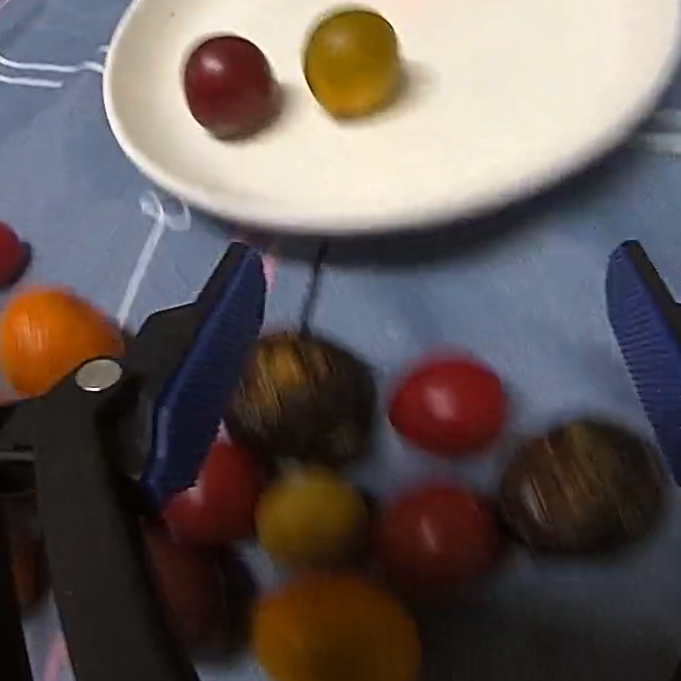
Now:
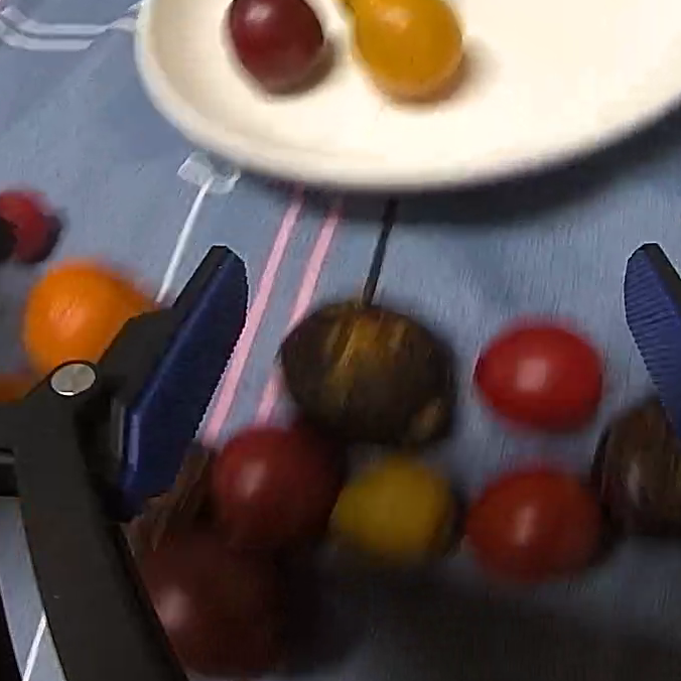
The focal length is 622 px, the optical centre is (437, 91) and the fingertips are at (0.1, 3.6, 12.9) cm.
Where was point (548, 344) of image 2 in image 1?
[458, 376]
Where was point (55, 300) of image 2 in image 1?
[25, 324]
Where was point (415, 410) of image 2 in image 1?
[334, 432]
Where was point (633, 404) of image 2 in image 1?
[536, 431]
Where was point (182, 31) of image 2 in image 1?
[143, 77]
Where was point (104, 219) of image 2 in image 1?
[66, 250]
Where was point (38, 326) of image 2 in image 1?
[10, 347]
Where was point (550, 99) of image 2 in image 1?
[480, 147]
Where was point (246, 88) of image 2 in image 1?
[198, 134]
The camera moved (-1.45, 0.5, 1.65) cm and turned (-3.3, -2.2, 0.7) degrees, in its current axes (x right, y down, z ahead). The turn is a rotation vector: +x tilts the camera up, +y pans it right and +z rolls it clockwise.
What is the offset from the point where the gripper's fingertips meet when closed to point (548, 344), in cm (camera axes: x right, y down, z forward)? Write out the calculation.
Match in image 1: (458, 376)
Lens distortion: too large to triangulate
Depth by eye ≈ 13.1 cm
Right of the camera ≈ 2.5 cm
Down from the camera ≈ 5.7 cm
From the fingertips = (right, down, depth) − fingertips = (2.5, 5.7, 13.1) − (0.1, 3.6, 12.9) = (2.4, 2.1, 0.2) cm
Is that point where the fingertips would close? no
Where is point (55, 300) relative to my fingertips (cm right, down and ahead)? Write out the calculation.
Match in image 1: (25, 324)
Lens distortion: too large to triangulate
Depth by eye ≈ 13.9 cm
Right of the camera ≈ -10.4 cm
Down from the camera ≈ 5.7 cm
From the fingertips = (right, down, depth) − fingertips = (-10.4, 5.7, 13.9) − (0.1, 3.6, 12.9) = (-10.5, 2.1, 1.0) cm
Is that point where the fingertips would close? no
